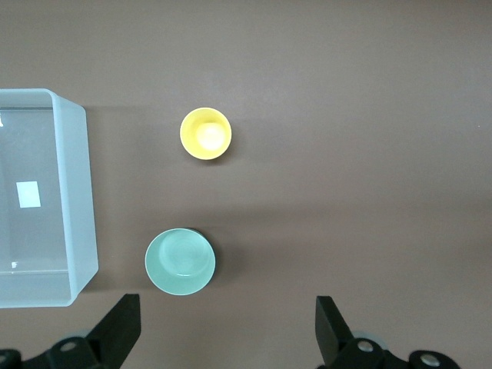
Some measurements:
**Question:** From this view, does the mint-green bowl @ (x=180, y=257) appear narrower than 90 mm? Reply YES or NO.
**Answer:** NO

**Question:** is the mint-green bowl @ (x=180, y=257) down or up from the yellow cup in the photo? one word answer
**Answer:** down

